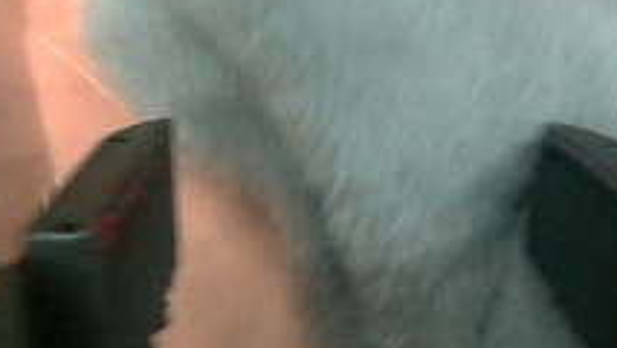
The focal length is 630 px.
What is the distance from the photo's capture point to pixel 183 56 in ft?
0.370

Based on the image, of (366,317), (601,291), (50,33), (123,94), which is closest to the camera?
(601,291)

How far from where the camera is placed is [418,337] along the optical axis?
0.097 metres

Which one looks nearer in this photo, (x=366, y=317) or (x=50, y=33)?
(x=366, y=317)

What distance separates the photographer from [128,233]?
0.075 metres

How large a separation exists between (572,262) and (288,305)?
85 millimetres

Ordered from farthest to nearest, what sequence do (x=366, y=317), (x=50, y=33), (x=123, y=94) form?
(x=50, y=33) → (x=123, y=94) → (x=366, y=317)

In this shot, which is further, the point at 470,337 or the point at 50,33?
the point at 50,33

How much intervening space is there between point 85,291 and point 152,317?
0.059 feet

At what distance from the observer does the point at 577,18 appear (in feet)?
0.328

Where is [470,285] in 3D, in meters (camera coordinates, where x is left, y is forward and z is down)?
(-0.024, 0.096, 0.017)

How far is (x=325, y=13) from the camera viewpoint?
0.308ft

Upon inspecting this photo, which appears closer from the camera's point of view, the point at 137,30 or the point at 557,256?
the point at 557,256

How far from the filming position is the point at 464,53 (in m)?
0.095

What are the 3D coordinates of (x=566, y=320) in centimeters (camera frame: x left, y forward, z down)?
(-3.5, 8.7, 2.0)

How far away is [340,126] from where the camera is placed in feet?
0.303

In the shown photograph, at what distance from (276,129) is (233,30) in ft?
0.060

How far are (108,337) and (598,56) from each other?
82 millimetres

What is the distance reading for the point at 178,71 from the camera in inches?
4.54

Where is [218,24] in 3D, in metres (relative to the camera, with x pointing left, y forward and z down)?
(0.014, 0.096, -0.023)

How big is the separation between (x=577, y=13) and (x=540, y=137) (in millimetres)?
23

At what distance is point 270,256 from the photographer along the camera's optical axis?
0.527 feet
